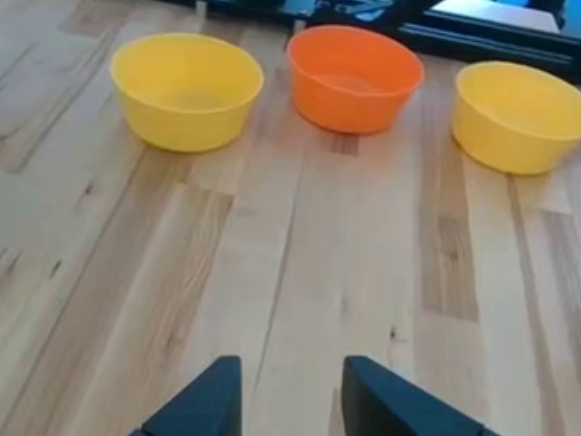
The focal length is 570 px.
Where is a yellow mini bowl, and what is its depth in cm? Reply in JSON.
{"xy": [188, 76], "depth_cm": 49.2}
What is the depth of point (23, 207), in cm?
39.2
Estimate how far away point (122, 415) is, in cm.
30.0
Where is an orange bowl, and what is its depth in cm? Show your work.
Position in the image: (355, 71)
Edge pixels: (292, 79), (421, 79)
Size in pixels = 421 - 292 = 129 px
True size ~ 11.3 cm
Distance = focal length * true size / size in pixels = 570 * 11.3 / 129 = 49.9 cm
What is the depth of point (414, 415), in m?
0.079
